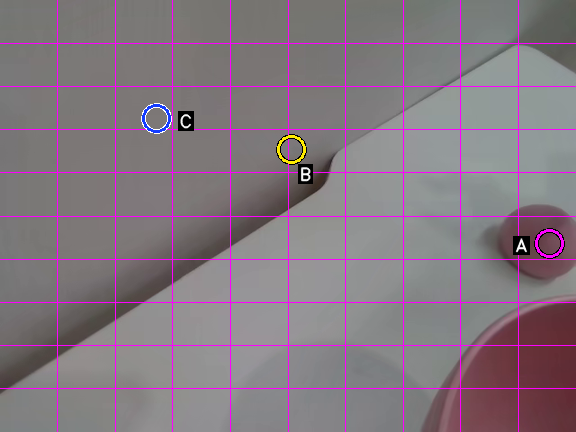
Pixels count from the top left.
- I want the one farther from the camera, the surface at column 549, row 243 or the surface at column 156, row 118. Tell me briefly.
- The surface at column 549, row 243, by depth.
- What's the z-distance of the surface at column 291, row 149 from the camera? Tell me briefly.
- Close to 458mm.
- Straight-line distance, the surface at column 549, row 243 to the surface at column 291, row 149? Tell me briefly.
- Close to 224mm.
